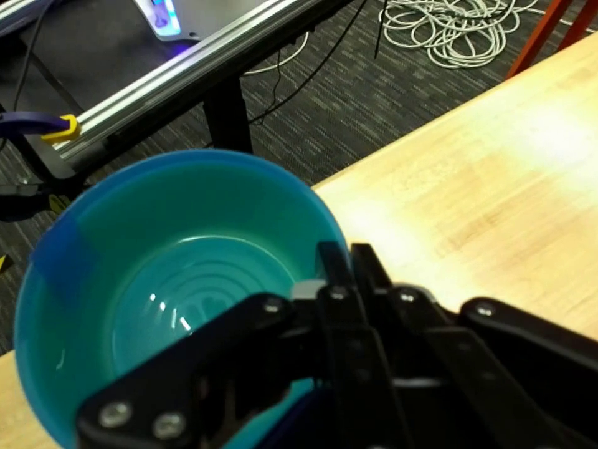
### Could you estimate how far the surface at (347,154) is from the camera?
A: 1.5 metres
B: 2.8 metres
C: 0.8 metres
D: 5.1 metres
A

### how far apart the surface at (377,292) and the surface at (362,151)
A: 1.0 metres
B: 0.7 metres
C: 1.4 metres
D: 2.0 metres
C

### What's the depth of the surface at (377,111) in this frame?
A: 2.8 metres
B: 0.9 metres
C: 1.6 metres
C

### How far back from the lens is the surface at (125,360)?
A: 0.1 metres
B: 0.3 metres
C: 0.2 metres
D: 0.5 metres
C

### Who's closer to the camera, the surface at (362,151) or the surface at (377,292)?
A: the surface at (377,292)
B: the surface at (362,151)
A

